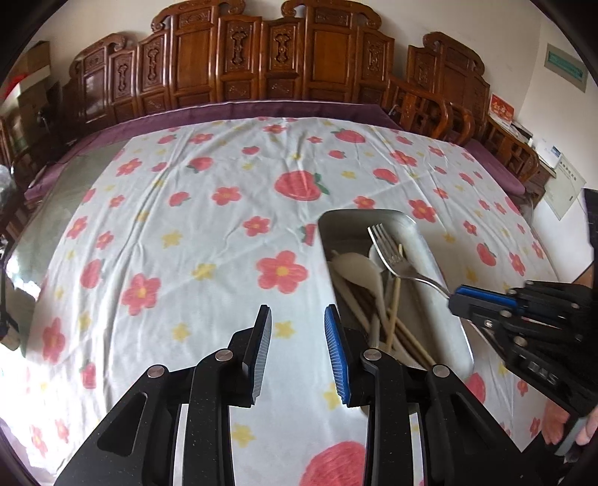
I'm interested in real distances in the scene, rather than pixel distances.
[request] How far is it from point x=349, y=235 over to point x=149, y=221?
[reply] About 28cm apart.
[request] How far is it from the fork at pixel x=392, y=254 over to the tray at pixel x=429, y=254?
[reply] About 6cm apart.
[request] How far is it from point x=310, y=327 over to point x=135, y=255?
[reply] About 24cm apart.
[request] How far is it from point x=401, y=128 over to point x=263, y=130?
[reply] About 75cm apart.
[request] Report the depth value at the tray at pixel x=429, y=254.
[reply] 22cm, roughly.
